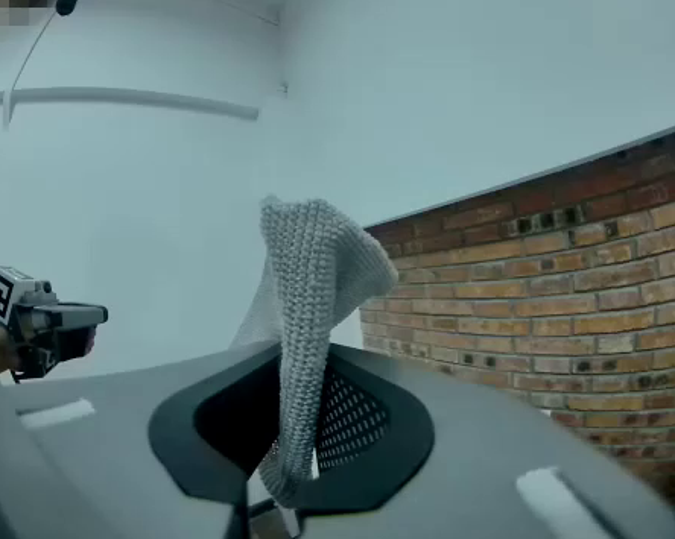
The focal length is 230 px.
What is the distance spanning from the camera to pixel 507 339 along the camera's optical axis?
25.07 inches

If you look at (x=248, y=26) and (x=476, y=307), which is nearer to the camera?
(x=476, y=307)

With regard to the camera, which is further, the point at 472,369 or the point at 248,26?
the point at 248,26

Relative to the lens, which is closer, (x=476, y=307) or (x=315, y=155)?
(x=476, y=307)

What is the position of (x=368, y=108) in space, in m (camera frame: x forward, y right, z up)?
(0.687, 0.125, 0.558)

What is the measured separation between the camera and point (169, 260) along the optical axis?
2.571 feet

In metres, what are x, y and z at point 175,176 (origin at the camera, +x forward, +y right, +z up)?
(0.781, -0.693, 0.385)

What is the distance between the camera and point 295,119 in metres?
1.024

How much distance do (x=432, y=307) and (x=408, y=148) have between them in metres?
0.554

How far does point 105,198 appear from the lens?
616 mm

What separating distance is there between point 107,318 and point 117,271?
68.0 cm

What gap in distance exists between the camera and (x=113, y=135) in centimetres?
59.7

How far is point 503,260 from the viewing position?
2.027ft

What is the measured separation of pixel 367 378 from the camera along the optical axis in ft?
0.270

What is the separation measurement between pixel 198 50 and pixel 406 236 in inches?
55.44

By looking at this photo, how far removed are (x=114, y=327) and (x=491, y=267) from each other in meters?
1.344

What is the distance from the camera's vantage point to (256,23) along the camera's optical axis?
89.3 cm
